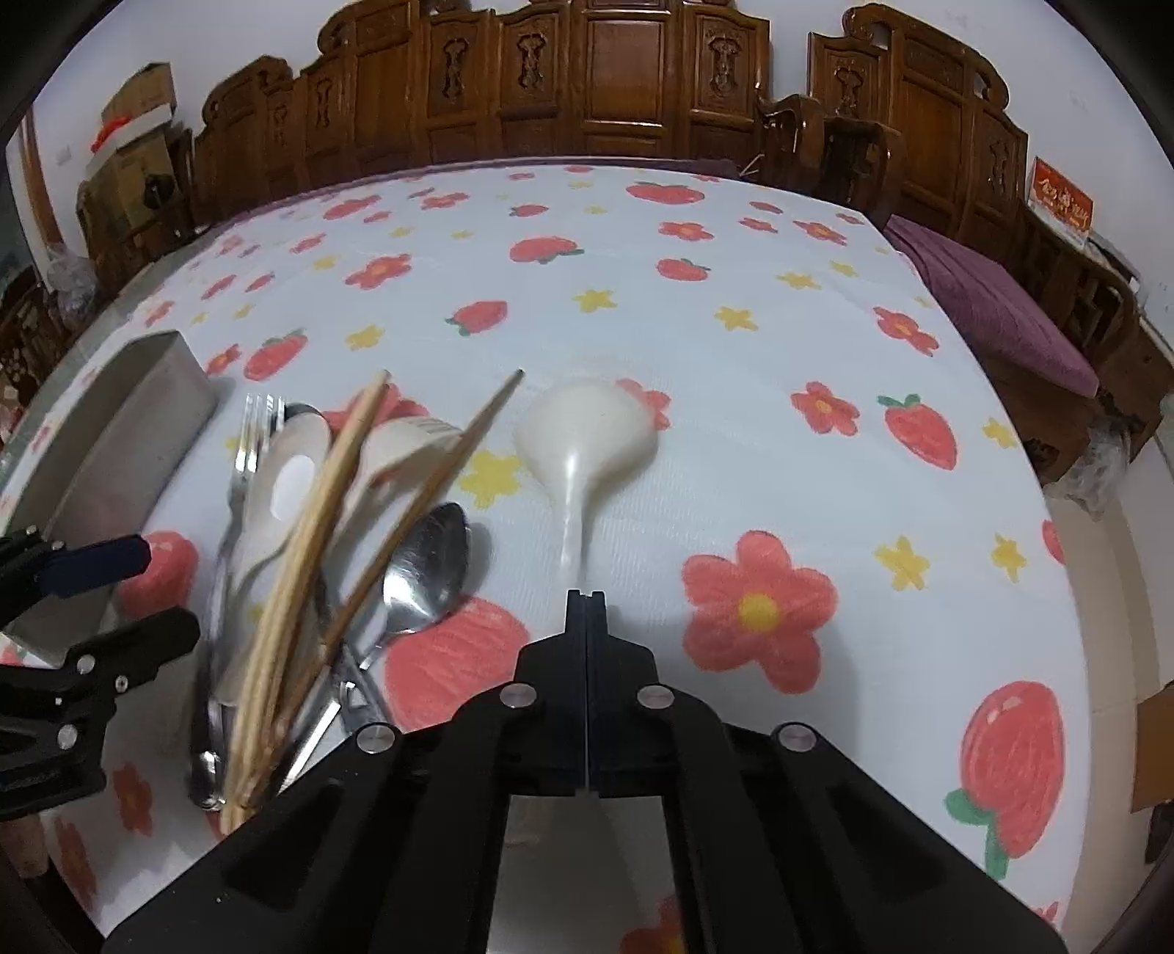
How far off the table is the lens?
13.5 cm

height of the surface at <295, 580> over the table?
1.5 cm

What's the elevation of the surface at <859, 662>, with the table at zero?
0.0 cm

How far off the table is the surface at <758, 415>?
0.0 cm

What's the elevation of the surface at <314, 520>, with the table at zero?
1.8 cm

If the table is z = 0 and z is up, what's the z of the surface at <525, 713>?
4.8 cm

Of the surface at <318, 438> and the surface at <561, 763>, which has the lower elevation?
The surface at <318, 438>

